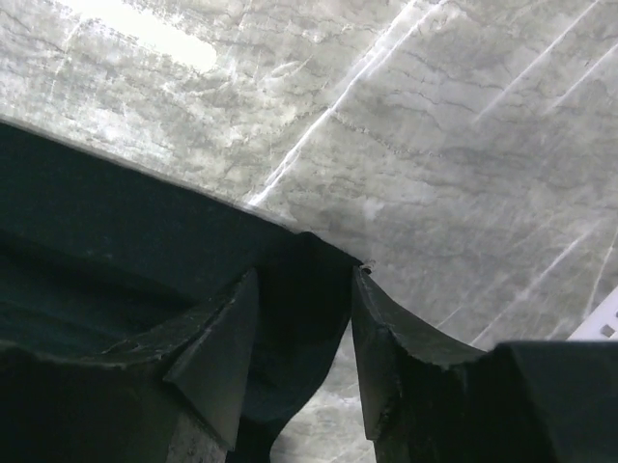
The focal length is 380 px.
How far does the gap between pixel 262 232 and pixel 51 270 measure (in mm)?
84

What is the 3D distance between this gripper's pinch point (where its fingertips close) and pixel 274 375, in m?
0.053

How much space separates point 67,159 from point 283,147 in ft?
0.249

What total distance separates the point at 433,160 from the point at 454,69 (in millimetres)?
31

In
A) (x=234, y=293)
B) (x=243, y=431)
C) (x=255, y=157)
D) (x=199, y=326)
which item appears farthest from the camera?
(x=243, y=431)

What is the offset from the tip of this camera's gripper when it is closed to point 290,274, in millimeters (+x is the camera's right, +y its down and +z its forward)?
(-5, -1, 3)

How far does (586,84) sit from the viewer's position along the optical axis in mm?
131

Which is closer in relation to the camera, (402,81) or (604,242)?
(402,81)

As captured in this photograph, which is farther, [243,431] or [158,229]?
[243,431]

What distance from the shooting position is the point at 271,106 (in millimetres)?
129

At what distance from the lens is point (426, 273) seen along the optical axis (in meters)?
0.155

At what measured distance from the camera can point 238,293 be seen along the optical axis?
115 mm

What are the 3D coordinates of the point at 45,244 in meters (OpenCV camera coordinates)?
(-0.102, 0.006, 0.142)

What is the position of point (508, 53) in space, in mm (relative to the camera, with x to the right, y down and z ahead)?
(64, -59, 126)

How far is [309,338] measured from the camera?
16.3cm

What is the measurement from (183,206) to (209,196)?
10 mm

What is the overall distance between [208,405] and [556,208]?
0.467 feet

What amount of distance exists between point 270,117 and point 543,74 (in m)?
0.095

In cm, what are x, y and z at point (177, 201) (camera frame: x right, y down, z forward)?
(-5.1, -1.0, 13.9)

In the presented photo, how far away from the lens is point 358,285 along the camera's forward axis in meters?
0.125

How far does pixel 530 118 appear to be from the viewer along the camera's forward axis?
134mm

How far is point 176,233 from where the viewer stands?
0.143m

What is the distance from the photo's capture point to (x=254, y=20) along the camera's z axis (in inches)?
4.69

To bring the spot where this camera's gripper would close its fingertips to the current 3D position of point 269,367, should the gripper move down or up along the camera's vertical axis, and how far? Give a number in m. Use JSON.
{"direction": "down", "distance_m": 0.043}

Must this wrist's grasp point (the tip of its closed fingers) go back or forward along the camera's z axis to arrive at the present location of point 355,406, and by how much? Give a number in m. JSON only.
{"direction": "forward", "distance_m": 0.031}

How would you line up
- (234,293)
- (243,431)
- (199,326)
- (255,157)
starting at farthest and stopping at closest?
(243,431) > (255,157) > (234,293) > (199,326)
